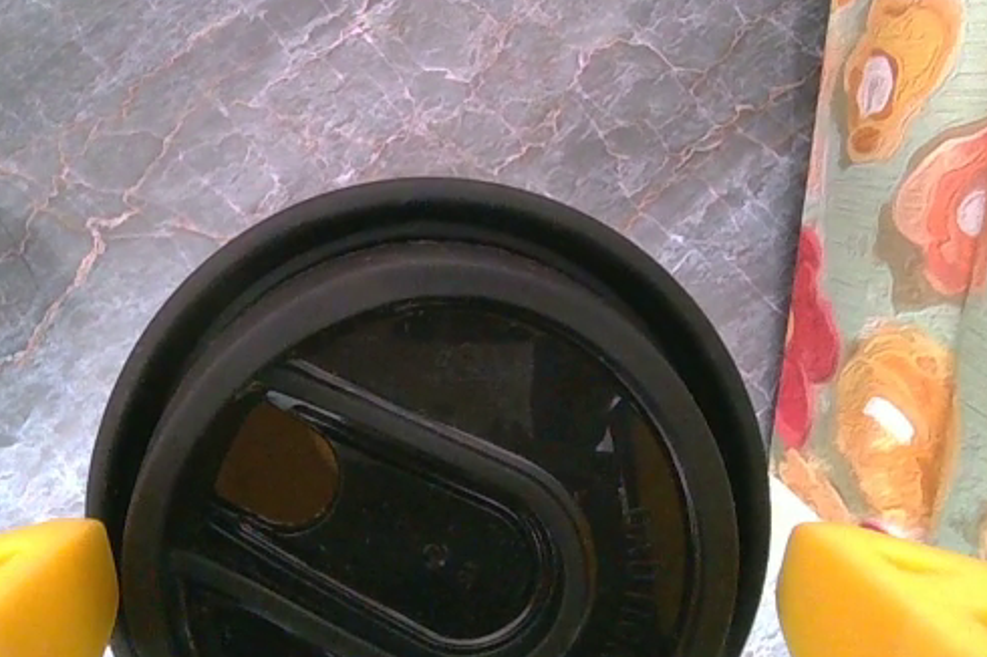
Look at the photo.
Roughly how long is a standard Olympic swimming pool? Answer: 50 metres
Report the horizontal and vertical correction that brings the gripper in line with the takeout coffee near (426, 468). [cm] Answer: left 0.2, up 0.7
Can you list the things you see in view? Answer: Lidded cup, marbled surface, floral-patterned item, two yellow gripper fingertips
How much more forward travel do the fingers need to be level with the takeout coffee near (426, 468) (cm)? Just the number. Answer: 0.7
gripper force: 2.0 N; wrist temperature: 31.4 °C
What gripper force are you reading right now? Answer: 2.0 N
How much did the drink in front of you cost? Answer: I can't tell from the photo what it cost.
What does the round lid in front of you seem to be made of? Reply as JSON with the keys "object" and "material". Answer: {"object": "lid", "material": "plastic"}
